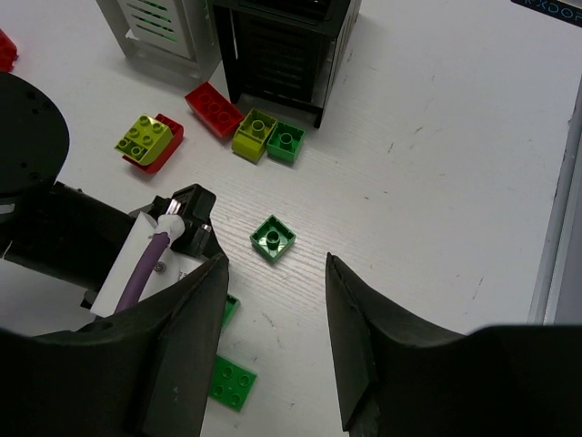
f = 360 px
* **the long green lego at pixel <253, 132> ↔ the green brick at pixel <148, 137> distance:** 4.1 inches
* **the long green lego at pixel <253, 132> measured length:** 2.0 inches
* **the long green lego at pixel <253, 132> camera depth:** 15.0 inches
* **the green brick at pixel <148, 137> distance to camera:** 13.7 inches
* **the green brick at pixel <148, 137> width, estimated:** 1.5 inches
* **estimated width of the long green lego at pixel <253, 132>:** 1.3 inches
